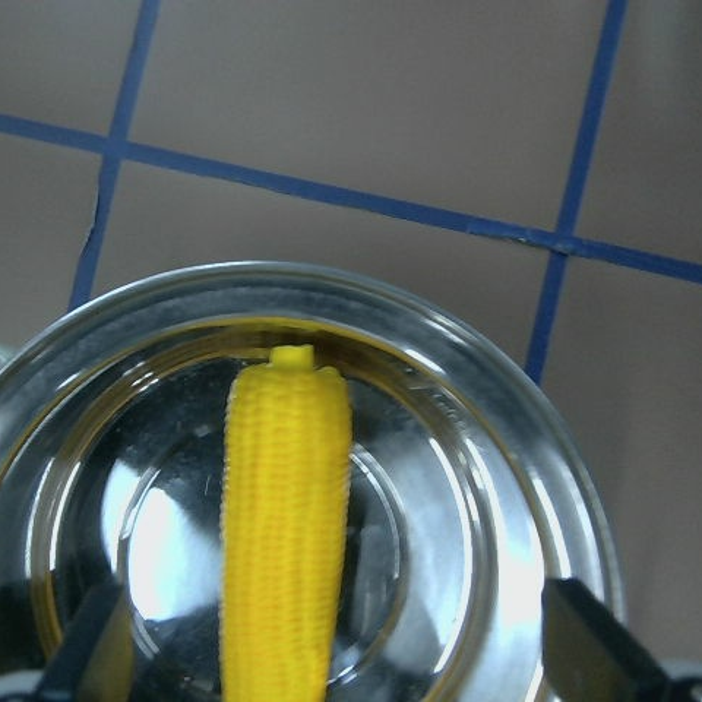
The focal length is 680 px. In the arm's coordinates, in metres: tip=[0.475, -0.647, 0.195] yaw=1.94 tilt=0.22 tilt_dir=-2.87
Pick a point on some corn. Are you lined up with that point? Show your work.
Corn: at (288, 424)
Where the gripper would land: (310, 534)
Error right in the image ~ -0.007 m
Error up in the image ~ 0.042 m
Image right, in the arm's axes = (cos(yaw), sin(yaw)) = (cos(1.94), sin(1.94)) = (-0.361, 0.933)
Image up, in the arm's axes = (-sin(yaw), cos(yaw)) = (-0.933, -0.361)
Move = error right * image right + error up * image up = -0.007 * (-0.361, 0.933) + 0.042 * (-0.933, -0.361) = (-0.037, -0.022) m
New position = tip + move = (0.475, -0.647) + (-0.037, -0.022) = (0.438, -0.669) m
Length of the move = sqrt((-0.037)**2 + (-0.022)**2) = 0.043 m
Lined up (within 0.02 m)? 0.043 >= 0.02, so no
